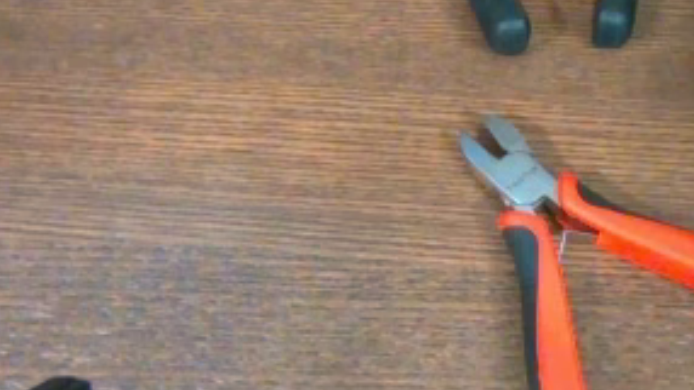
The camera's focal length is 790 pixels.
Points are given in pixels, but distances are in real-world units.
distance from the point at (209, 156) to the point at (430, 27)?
74 millimeters
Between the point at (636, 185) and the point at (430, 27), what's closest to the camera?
the point at (636, 185)
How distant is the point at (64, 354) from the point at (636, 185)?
150 millimeters
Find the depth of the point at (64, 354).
208 millimeters
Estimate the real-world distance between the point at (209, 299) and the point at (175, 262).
14 millimeters
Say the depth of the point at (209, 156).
226 millimeters
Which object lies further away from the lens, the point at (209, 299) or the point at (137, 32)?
the point at (137, 32)
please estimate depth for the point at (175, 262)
214 millimeters
